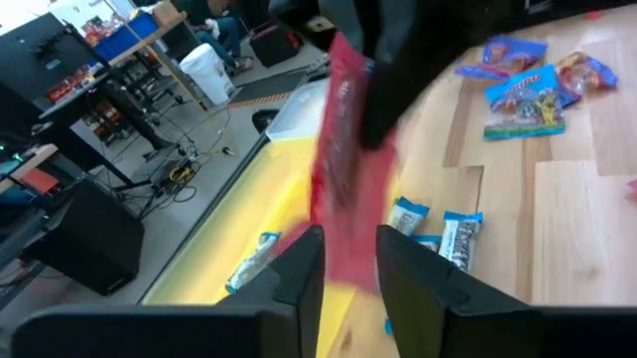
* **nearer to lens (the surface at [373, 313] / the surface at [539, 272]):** The surface at [539, 272].
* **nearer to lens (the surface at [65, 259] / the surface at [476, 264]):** The surface at [476, 264].
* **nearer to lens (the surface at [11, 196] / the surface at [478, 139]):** The surface at [478, 139].
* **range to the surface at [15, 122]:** 233.3 centimeters.
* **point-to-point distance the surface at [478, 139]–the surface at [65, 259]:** 229.9 centimeters.
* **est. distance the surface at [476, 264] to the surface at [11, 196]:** 310.9 centimeters.
